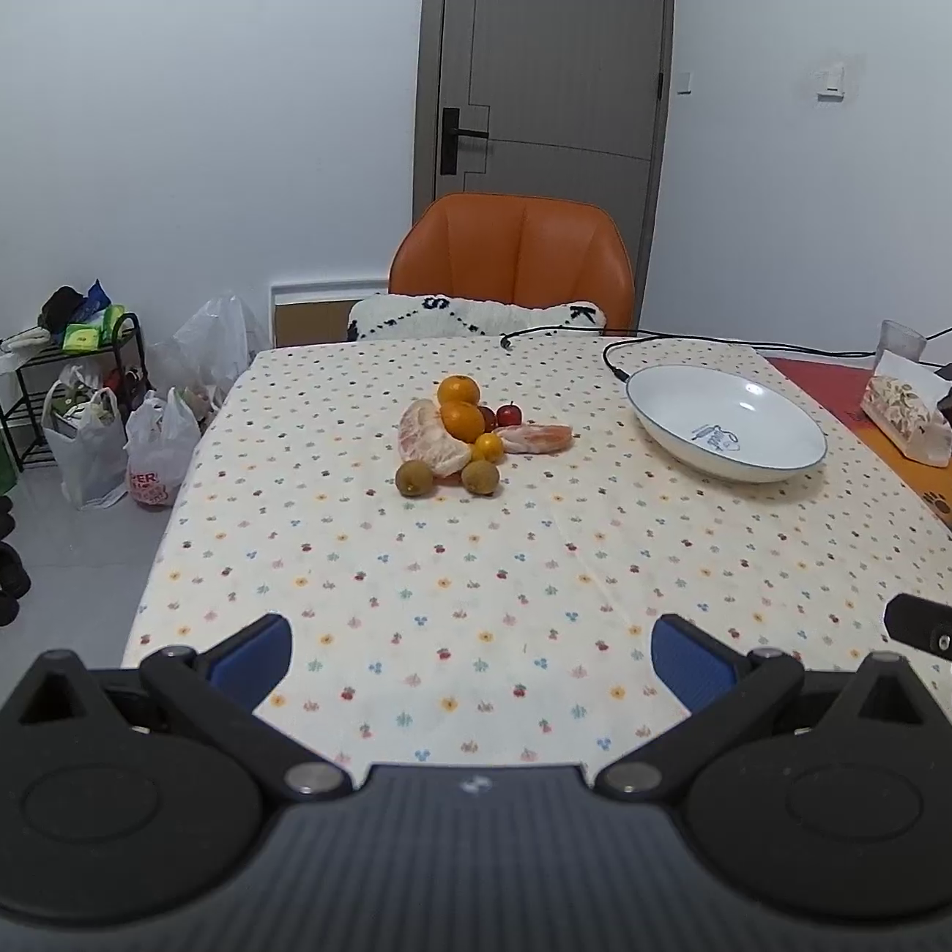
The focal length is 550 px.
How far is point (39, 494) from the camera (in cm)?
152.8
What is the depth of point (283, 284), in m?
1.67
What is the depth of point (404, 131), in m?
1.47
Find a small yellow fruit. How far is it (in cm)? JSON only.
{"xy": [486, 447], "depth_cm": 43.2}
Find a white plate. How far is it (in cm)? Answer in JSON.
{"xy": [726, 425], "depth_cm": 51.5}
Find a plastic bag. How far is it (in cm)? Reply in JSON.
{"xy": [160, 431], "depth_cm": 134.5}
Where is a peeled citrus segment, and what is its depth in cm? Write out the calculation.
Position in the image: (425, 441)
Opposite edges: (406, 461), (445, 429)
Size in pixels = sqrt((445 - 406)**2 + (461 - 429)**2) = 50 px
True size ~ 3.9 cm
Distance = focal length * true size / size in pixels = 550 * 3.9 / 50 = 42.9 cm
